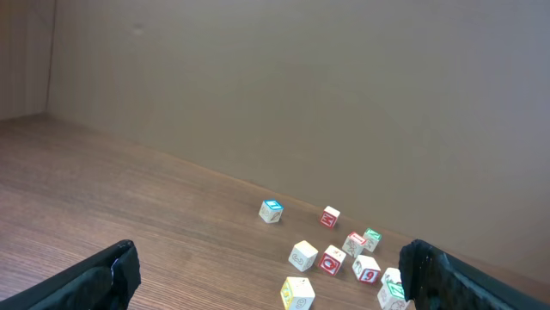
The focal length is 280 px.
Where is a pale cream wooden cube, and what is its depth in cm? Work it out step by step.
Position in the image: (302, 257)
Edges: (294, 265), (311, 245)
Size in pixels = sqrt((311 - 294)^2 + (265 - 245)^2) = 26 px
Actual size ≈ 4.0 cm
Depth = focal length * actual size / size in pixels = 280 * 4.0 / 26 = 43.1 cm
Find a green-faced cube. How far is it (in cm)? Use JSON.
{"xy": [371, 236], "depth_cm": 54.6}
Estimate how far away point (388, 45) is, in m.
0.550
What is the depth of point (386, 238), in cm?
62.0
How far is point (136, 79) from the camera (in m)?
0.601
